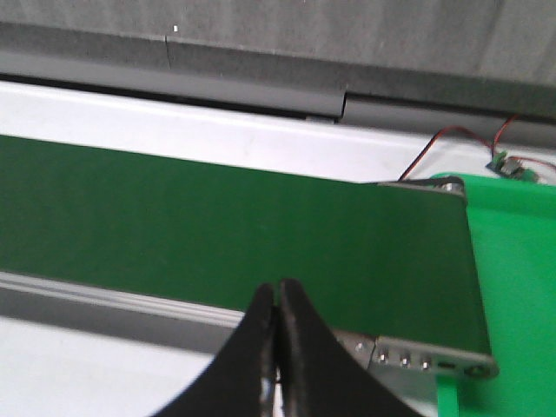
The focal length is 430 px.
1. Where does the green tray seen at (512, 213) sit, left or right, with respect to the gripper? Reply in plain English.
With respect to the fingers, the green tray seen at (512, 213) is located on the right.
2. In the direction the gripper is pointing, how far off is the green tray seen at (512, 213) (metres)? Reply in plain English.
The gripper's remaining advance to be level with the green tray seen at (512, 213) is 0.329 m.
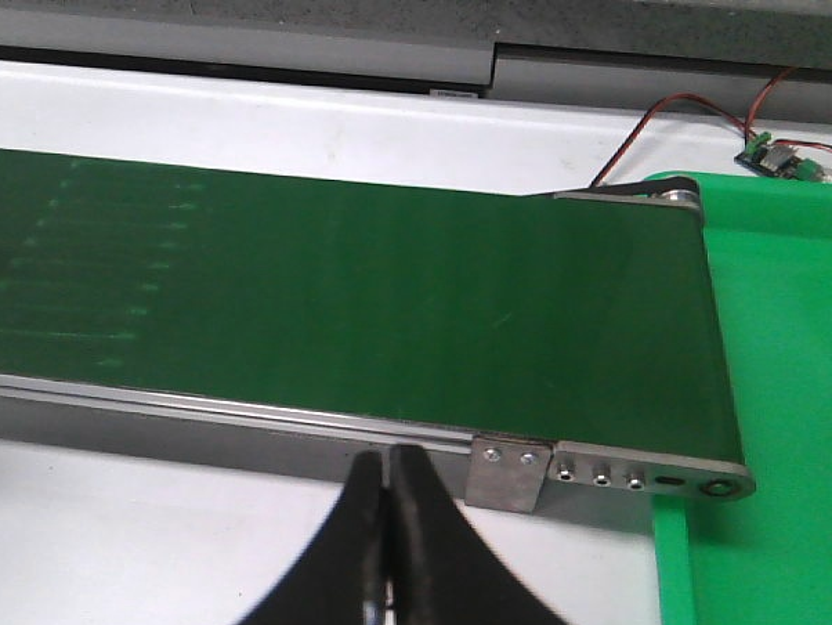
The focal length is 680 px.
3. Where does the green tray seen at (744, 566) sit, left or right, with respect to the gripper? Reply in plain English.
With respect to the fingers, the green tray seen at (744, 566) is located on the right.
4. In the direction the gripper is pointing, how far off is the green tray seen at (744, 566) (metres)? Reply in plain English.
The gripper's remaining advance to be level with the green tray seen at (744, 566) is 0.156 m.
